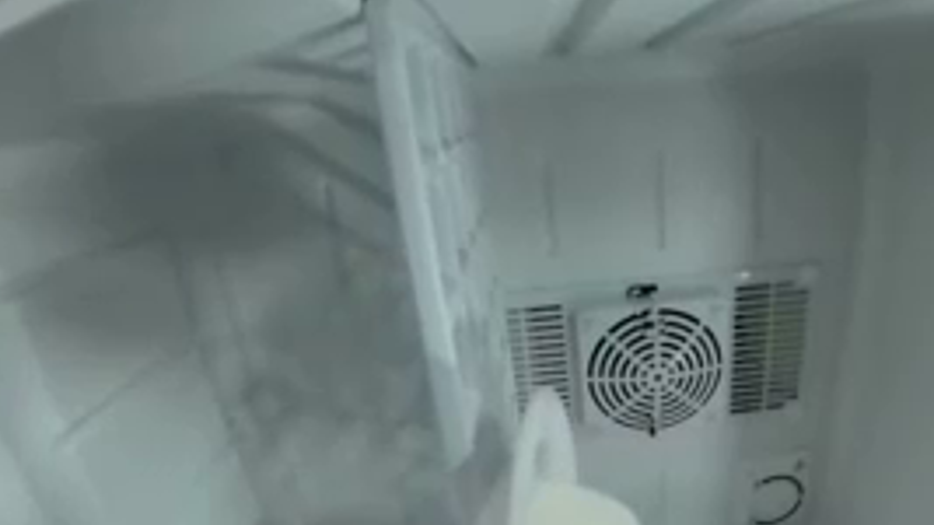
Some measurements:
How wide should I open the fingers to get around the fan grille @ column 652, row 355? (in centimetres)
Maybe 8.3 cm.
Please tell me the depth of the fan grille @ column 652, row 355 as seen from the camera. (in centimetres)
About 29.4 cm.
